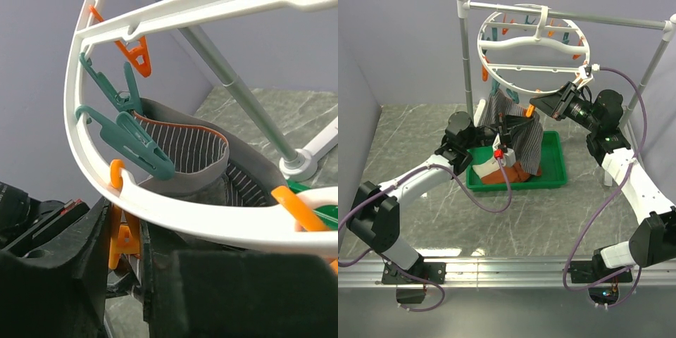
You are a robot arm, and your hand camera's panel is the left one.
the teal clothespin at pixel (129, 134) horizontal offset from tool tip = right by 0.001 m
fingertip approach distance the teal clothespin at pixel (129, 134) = 0.044 m
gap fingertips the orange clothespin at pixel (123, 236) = 0.020 m
